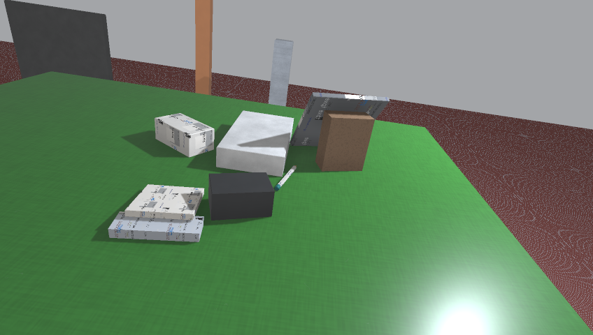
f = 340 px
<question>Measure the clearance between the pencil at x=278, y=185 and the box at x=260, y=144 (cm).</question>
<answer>around 0.5cm</answer>
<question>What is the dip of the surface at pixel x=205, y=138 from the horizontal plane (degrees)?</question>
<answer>around 90°</answer>
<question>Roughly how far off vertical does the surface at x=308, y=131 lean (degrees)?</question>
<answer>around 35°</answer>
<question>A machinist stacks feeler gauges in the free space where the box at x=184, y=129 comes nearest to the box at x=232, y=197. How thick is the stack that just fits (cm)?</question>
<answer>around 15.3cm</answer>
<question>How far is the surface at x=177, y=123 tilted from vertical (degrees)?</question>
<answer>around 90°</answer>
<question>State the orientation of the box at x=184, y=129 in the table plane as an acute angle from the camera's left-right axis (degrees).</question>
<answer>around 37°</answer>
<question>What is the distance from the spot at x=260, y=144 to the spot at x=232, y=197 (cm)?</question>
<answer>around 19.8cm</answer>
